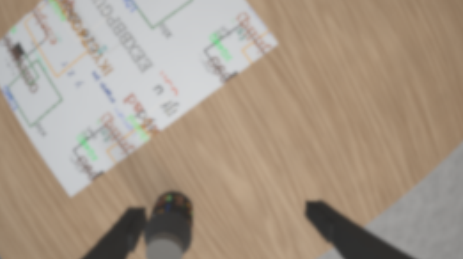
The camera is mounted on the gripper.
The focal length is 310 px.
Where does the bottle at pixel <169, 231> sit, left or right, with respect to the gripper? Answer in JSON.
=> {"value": "left"}
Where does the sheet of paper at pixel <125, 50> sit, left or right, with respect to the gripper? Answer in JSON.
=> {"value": "left"}
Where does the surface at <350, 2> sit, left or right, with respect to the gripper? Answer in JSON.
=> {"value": "right"}
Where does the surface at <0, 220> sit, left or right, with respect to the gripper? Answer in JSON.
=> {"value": "left"}
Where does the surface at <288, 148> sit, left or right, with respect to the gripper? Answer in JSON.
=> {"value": "right"}
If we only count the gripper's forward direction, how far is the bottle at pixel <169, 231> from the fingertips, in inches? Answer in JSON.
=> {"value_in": 4.1}
